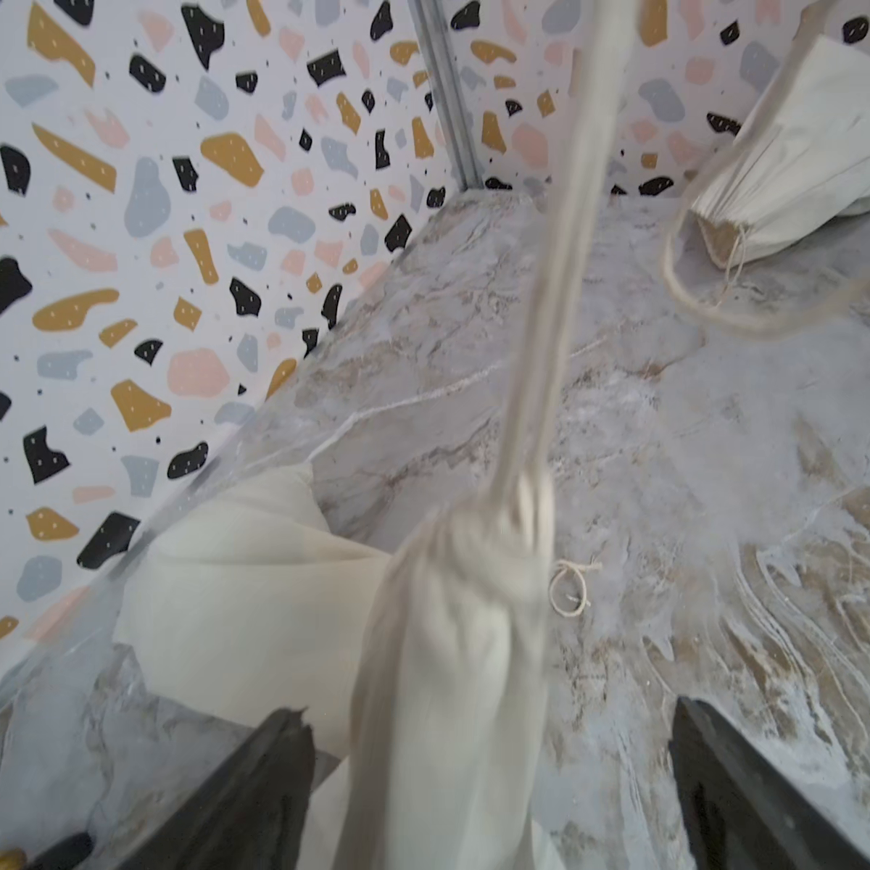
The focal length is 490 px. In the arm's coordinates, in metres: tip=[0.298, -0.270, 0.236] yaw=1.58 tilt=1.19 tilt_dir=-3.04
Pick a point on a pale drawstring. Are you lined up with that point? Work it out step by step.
Pale drawstring: at (566, 566)
Going straight down, the gripper lands at: (588, 835)
Error right in the picture ≈ 0.003 m
Error up in the picture ≈ 0.147 m
Picture right, in the arm's axes = (cos(yaw), sin(yaw)) = (cos(1.58), sin(1.58)) = (-0.009, 1.000)
Picture up, in the arm's axes = (-sin(yaw), cos(yaw)) = (-1.000, -0.009)
Move = error right × picture right + error up × picture up = 0.003 × (-0.009, 1.000) + 0.147 × (-1.000, -0.009) = (-0.147, 0.002) m
New position = tip + move = (0.298, -0.270) + (-0.147, 0.002) = (0.151, -0.268) m
Length of the move = √((-0.147)² + 0.002²) = 0.147 m
Lined up (within 0.02 m)? 0.147 ≥ 0.02, so no
